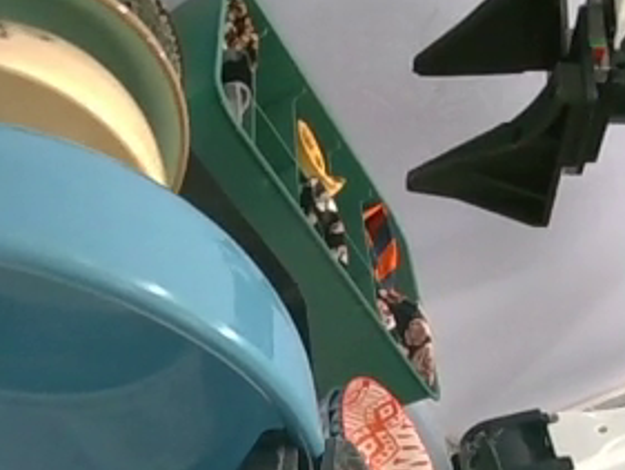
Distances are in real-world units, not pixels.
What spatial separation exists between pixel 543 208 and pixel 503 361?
20.39 inches

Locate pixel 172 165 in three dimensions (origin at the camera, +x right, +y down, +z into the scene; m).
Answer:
(-0.049, -0.024, 0.314)

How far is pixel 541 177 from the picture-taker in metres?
0.452

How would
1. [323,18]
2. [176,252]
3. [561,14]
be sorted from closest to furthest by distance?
[176,252] → [561,14] → [323,18]

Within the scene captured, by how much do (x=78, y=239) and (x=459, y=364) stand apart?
87.5 cm

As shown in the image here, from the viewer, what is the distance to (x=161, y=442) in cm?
18.2

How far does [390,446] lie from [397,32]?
351 millimetres

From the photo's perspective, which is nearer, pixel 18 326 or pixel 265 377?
pixel 265 377

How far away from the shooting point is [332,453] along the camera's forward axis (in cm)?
12.7

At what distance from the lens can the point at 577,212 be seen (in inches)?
33.27

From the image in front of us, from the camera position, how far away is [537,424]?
2.056ft

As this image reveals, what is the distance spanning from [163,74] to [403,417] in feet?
1.106

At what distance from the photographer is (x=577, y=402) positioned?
3.236 feet

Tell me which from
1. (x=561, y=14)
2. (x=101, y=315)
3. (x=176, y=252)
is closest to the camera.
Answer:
(x=176, y=252)

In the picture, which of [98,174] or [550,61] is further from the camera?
[550,61]

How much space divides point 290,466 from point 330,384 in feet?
1.714

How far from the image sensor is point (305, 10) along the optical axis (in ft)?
2.392

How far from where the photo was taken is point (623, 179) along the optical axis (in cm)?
82.5

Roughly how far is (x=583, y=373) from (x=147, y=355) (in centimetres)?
86.3

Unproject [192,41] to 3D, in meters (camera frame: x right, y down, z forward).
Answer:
(-0.079, -0.127, 0.599)

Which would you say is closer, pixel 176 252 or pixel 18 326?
pixel 176 252

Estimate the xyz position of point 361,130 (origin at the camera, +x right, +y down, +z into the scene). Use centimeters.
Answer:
(4.4, -9.0, 78.9)

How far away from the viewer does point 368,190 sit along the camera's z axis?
803 millimetres
